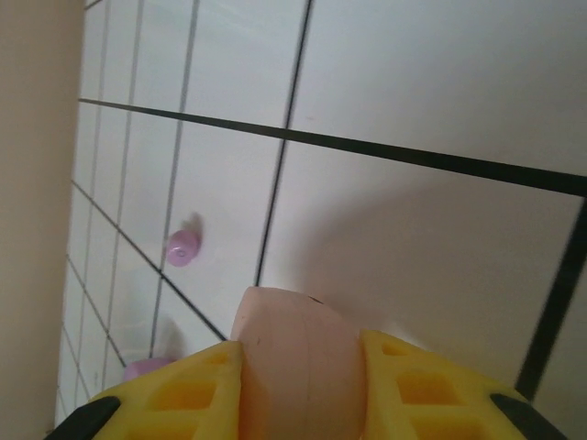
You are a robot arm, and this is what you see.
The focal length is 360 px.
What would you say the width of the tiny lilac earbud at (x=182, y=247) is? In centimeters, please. about 1.7 centimeters
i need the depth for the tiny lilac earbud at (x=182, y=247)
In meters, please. about 0.192 meters
